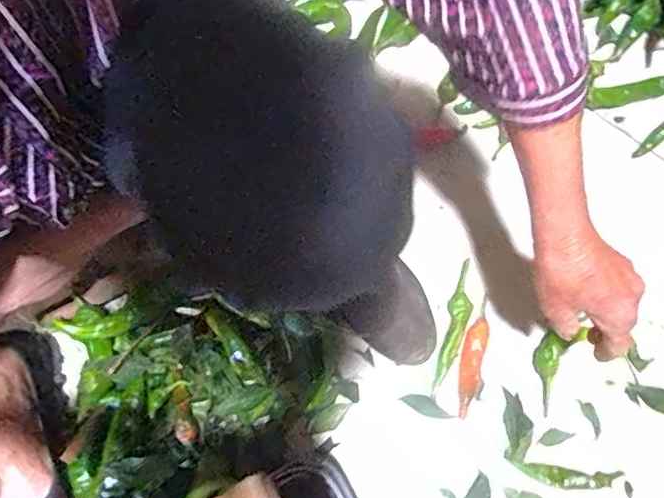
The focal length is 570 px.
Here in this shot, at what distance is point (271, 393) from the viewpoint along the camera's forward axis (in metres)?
0.604

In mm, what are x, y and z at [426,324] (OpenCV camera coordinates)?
(102, 81, 611)

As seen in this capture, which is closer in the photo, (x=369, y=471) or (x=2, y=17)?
(x=2, y=17)

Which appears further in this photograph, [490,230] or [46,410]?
[490,230]

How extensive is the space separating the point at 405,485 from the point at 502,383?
0.146 metres

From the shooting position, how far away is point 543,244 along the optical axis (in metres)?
0.404

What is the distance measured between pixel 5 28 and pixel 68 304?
1.464 feet

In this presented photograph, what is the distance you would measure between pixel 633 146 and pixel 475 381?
1.170ft

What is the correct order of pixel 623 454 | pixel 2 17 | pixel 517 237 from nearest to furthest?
pixel 2 17
pixel 623 454
pixel 517 237

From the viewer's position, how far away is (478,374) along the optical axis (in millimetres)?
595

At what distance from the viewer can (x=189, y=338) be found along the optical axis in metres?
0.612

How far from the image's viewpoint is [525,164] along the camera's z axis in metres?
0.383

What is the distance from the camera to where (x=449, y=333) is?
2.019 ft

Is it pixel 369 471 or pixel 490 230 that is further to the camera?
pixel 490 230

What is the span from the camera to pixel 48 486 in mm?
575

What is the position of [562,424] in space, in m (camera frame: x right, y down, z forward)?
(0.238, 0.181, 0.580)

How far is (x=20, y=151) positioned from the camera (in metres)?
0.301

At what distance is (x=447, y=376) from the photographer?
1.979 ft

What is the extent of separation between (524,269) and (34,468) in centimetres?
54.8

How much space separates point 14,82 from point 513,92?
267mm

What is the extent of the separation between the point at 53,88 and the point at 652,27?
0.731 metres

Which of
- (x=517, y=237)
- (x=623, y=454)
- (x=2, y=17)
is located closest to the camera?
(x=2, y=17)

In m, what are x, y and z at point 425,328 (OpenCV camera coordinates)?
(0.101, 0.085, 0.609)
